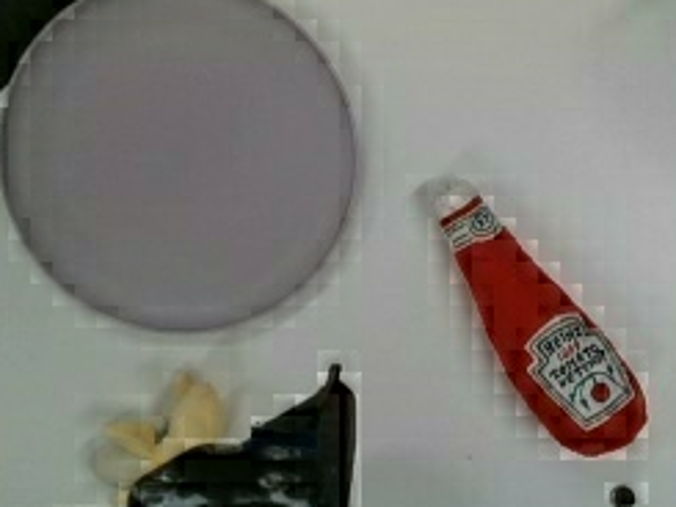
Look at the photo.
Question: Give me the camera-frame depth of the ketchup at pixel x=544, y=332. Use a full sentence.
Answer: The z-distance from the camera to the ketchup at pixel x=544, y=332 is 53.2 centimetres.

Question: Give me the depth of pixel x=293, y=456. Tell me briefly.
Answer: The depth of pixel x=293, y=456 is 12.6 centimetres.

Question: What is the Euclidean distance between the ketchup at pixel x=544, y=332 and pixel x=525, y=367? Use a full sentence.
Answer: In the real scene, the ketchup at pixel x=544, y=332 and pixel x=525, y=367 are separated by 2.6 centimetres, point to point.

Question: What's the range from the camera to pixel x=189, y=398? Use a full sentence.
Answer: Seen from the camera, pixel x=189, y=398 lies at a depth of 57.7 centimetres.

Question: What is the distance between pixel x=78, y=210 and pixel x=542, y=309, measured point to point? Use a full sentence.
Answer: The vector from pixel x=78, y=210 to pixel x=542, y=309 has a length of 30.5 centimetres.

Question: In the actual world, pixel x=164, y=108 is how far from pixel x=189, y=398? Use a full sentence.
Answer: The real-world distance between pixel x=164, y=108 and pixel x=189, y=398 is approximately 19.2 centimetres.

